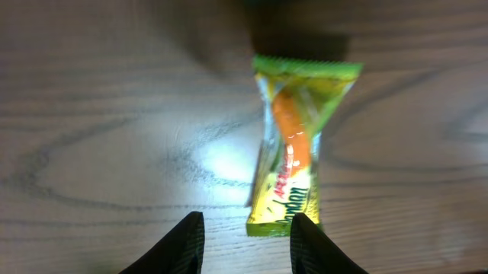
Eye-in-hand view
vertical TCP jog to the green-and-orange packet at x=303, y=86 in wrist frame: 3.9 cm up
the green-and-orange packet at x=303, y=86 sideways correction: 3.1 cm right
forward gap from the fingertips along the tool axis to the green-and-orange packet at x=303, y=86: 6.0 cm
